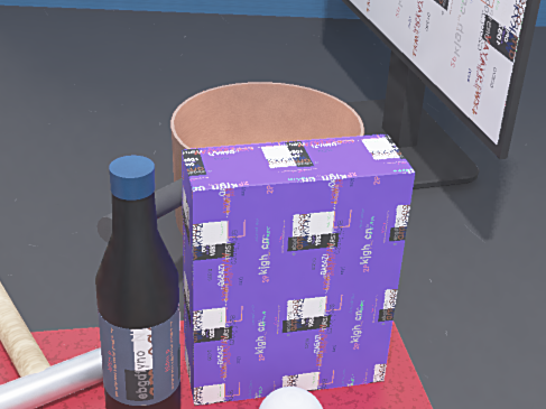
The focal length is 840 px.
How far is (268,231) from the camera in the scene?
612 millimetres

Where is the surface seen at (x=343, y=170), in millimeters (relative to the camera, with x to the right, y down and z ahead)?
(51, -24, 609)

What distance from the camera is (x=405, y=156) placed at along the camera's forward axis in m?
1.04

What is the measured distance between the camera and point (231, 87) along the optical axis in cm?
94.5

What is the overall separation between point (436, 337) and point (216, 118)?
354 mm

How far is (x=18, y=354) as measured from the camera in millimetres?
699

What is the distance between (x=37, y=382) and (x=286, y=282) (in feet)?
0.71

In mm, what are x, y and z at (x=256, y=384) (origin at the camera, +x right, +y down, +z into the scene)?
(-14, 147, 694)

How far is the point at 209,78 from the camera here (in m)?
1.23

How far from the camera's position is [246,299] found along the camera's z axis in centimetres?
64.2

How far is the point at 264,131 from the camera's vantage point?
3.229 feet

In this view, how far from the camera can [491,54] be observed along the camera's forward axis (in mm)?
790

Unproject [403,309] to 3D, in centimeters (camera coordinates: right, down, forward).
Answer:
(12.3, 10.0, 80.8)

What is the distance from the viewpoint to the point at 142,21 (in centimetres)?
141.6
